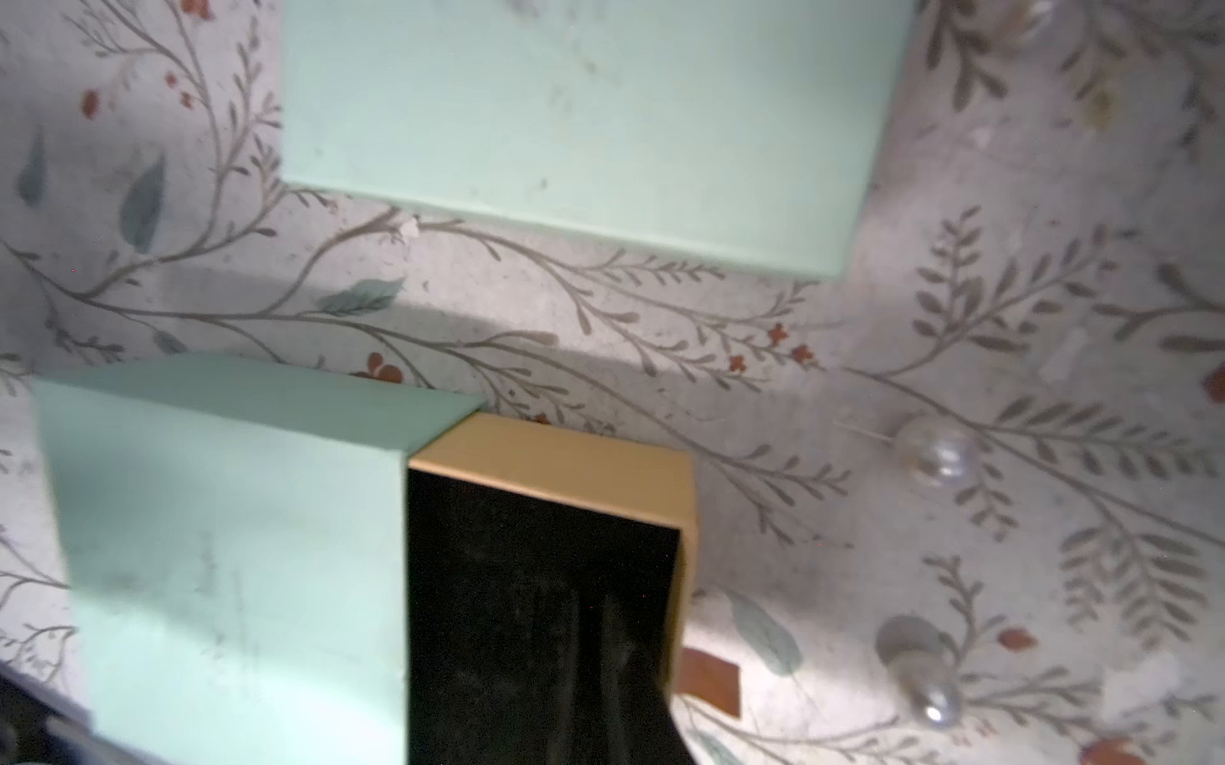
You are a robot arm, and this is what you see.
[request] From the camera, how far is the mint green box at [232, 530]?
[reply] About 9.0 cm.
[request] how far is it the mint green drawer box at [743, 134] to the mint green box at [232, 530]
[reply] Looks like 11.8 cm.
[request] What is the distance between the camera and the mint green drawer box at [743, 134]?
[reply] Depth: 5.5 cm.
